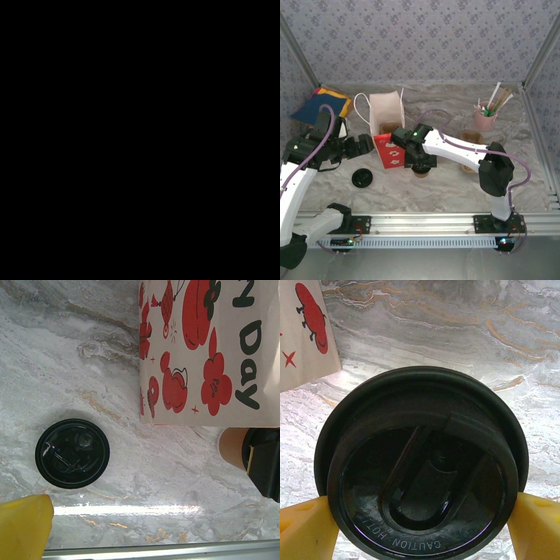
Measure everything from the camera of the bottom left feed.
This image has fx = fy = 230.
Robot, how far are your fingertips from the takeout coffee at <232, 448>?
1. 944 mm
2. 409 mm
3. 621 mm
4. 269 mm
4. 269 mm
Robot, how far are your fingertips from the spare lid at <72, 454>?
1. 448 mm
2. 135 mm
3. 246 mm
3. 246 mm
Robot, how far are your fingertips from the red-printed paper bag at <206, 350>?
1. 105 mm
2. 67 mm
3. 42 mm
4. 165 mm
1. 105 mm
